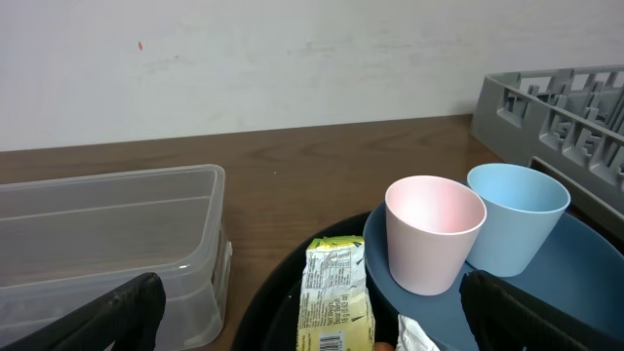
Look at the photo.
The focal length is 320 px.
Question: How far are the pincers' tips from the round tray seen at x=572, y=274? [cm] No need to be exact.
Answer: 29cm.

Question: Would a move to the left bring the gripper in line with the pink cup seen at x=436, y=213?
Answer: No.

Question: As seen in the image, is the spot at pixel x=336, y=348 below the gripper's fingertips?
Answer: Yes.

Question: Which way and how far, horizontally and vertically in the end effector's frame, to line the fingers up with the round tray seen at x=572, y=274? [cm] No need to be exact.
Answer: Right: 22cm and down: 12cm.

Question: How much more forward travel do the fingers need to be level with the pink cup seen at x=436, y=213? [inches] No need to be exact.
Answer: 7in.

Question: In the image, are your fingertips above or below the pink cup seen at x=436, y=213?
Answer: Below.

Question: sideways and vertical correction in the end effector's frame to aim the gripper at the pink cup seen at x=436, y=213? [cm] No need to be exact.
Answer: Right: 11cm and down: 8cm.

